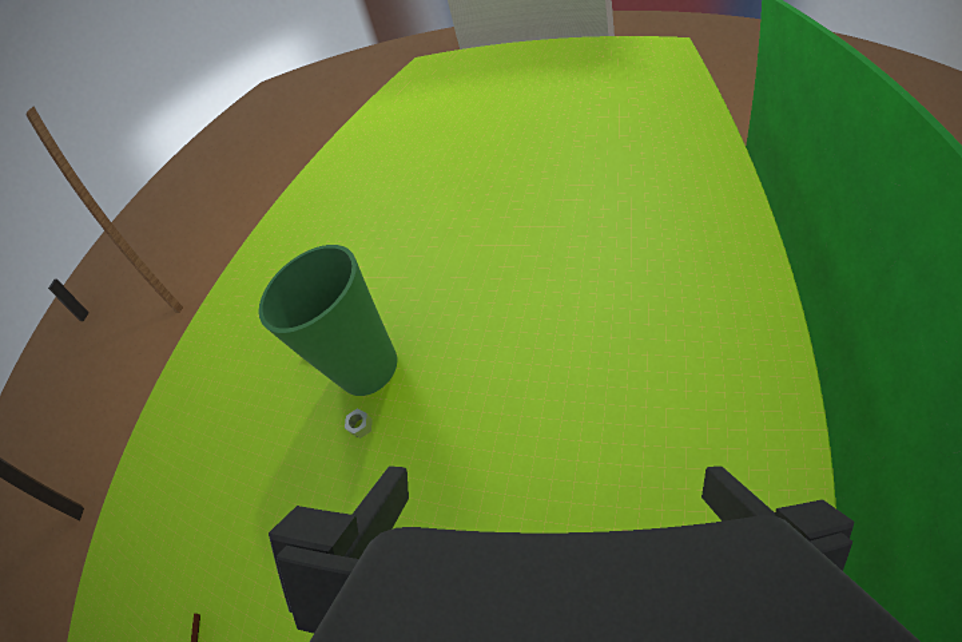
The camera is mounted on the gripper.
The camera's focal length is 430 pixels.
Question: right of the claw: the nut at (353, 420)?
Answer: no

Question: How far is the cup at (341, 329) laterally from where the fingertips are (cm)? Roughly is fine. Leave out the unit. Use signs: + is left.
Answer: 11

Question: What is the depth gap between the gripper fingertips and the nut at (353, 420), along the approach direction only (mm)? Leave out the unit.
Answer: 123

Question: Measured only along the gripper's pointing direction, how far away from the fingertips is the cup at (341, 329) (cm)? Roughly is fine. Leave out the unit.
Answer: 9

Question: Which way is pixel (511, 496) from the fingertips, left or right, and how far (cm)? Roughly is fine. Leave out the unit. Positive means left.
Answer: 2

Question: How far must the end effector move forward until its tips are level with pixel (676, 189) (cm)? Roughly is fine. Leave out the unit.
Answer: 23

